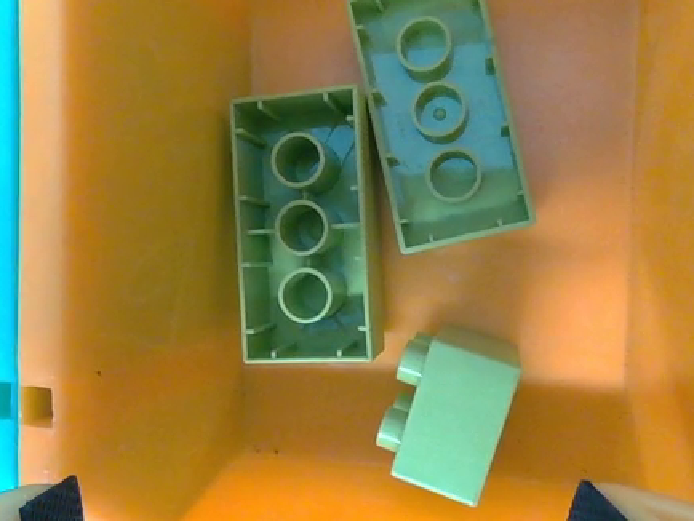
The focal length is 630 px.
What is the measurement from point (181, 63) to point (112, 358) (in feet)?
0.215

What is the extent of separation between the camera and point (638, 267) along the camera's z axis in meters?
0.146

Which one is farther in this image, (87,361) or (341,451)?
(341,451)

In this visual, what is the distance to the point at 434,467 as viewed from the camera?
0.435 feet

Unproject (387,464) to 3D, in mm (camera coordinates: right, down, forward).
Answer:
(11, 54, 165)

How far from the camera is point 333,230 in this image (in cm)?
14.9

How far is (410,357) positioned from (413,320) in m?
0.030

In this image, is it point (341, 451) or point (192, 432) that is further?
point (341, 451)

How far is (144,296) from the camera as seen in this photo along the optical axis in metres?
0.124

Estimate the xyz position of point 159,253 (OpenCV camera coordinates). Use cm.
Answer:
(-3.9, -0.1, 12.9)

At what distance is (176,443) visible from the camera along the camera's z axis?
0.139 meters

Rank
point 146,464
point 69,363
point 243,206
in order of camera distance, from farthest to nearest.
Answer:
1. point 243,206
2. point 146,464
3. point 69,363

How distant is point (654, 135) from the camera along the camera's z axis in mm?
137

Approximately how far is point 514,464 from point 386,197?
0.075 m

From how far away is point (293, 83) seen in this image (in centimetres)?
17.3

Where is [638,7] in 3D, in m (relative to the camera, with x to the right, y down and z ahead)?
(0.069, -0.060, 0.153)

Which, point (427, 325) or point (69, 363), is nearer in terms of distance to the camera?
point (69, 363)

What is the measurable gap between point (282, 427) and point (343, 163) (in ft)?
0.244

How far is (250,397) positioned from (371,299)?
0.173ft

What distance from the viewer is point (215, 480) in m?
0.155

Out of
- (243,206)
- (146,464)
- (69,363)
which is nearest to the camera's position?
(69,363)

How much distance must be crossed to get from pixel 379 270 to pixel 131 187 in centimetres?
6.6

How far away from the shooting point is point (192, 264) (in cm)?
14.4
